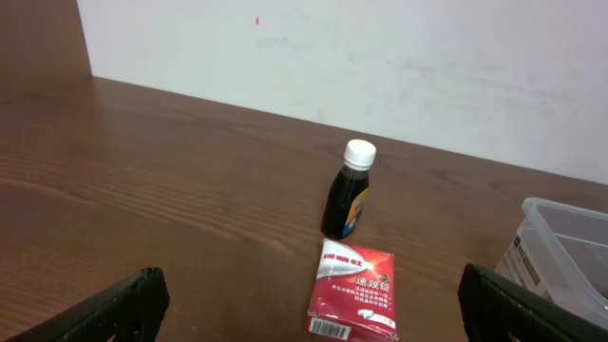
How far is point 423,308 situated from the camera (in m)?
0.291

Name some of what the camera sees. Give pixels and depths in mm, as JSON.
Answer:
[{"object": "dark bottle", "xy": [351, 194], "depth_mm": 322}, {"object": "red box", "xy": [353, 296], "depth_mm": 248}]

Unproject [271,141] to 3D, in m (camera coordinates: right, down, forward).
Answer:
(-0.060, -0.052, 0.525)

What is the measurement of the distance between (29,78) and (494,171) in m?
0.839

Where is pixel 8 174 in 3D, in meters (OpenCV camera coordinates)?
(-0.352, 0.003, 0.360)

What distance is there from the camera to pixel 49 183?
0.358 m

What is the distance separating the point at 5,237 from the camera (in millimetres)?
288

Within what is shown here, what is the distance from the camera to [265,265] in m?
0.305

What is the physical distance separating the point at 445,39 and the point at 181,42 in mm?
463

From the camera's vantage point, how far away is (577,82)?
494mm

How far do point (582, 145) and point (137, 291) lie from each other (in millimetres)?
715

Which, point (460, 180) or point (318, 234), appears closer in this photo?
point (318, 234)

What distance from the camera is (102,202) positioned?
1.128 ft

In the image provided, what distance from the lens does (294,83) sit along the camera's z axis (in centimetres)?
57.5

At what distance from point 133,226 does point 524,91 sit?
0.613m

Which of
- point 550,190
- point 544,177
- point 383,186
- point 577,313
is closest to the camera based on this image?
point 577,313

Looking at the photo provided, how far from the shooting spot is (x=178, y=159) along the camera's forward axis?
1.441 feet

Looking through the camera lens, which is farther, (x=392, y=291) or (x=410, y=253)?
(x=410, y=253)
